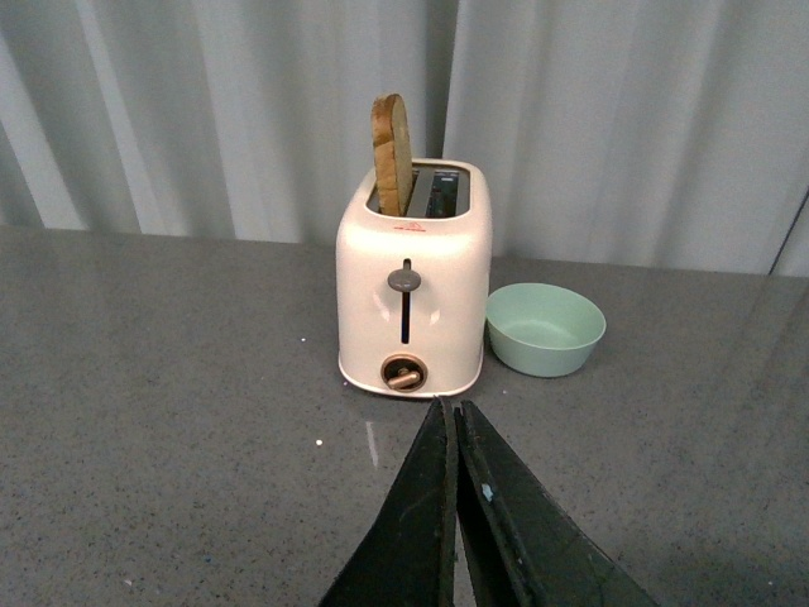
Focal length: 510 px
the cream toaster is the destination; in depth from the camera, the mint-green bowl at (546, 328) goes closer
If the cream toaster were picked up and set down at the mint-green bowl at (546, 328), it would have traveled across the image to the right.
